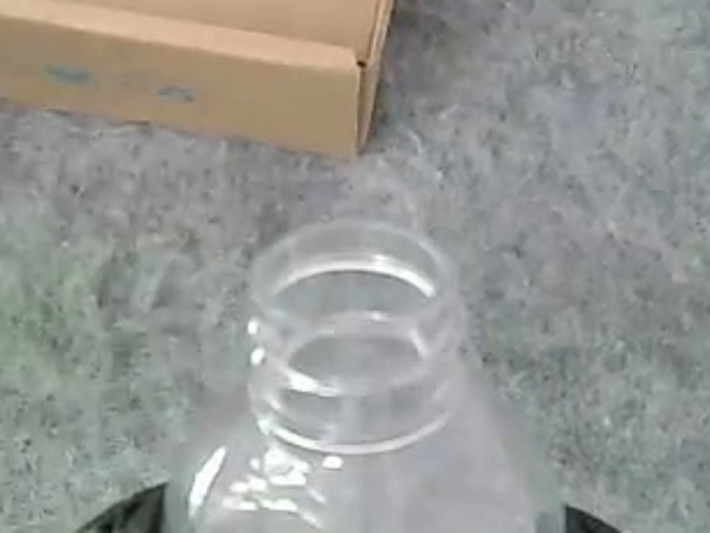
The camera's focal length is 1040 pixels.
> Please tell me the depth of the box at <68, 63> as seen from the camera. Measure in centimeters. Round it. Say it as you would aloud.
twenty-three centimetres
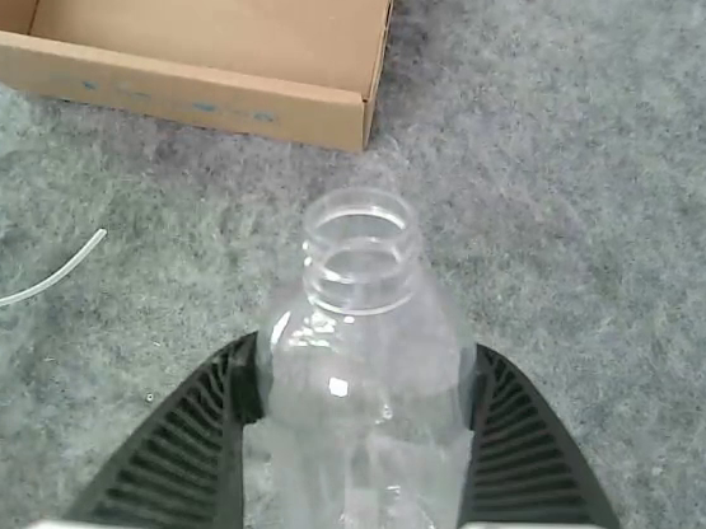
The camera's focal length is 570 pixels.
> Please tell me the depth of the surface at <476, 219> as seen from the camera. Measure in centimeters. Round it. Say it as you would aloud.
twenty-five centimetres
